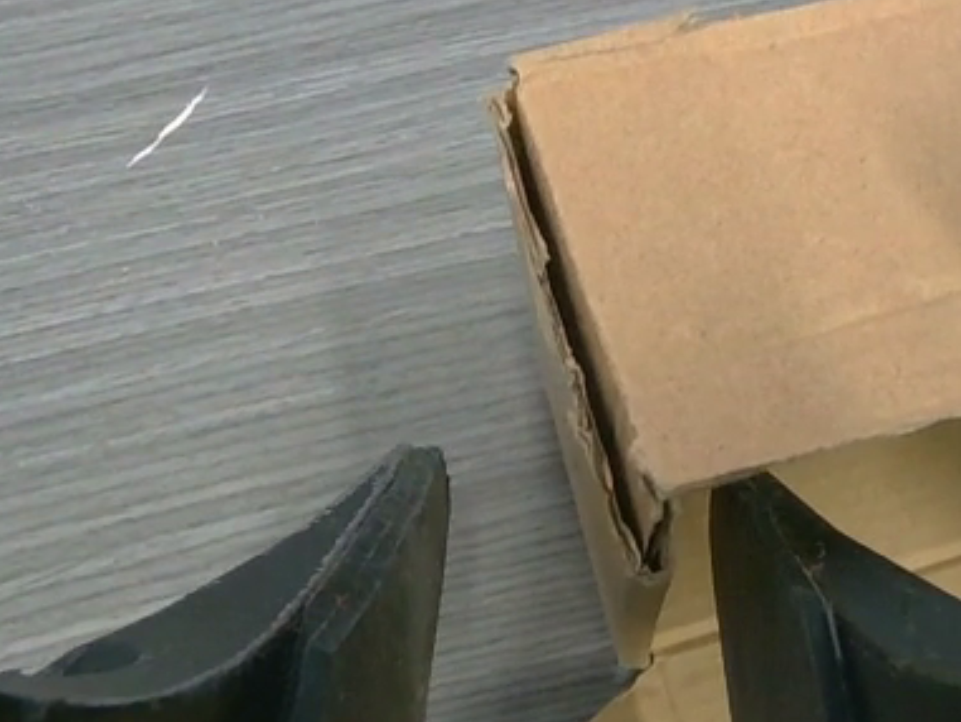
The arm's lateral step to align the jaws with the box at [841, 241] is 1.1 inches right.
